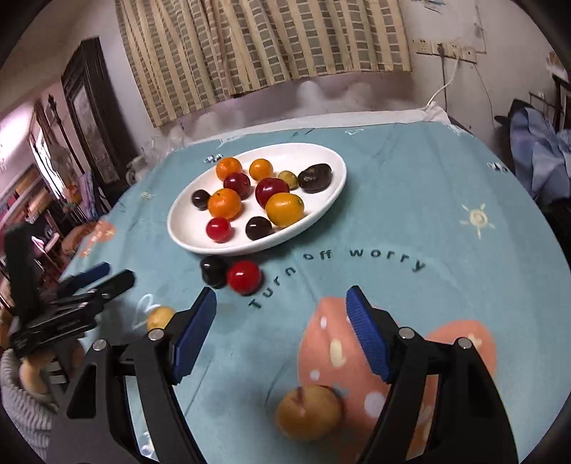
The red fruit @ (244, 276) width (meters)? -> 0.031
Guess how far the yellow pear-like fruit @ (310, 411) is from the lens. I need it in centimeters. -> 9.3
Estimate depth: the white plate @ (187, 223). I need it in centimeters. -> 29.9
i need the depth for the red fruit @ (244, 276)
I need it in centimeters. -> 19.3
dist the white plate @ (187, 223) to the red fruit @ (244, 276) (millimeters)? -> 158
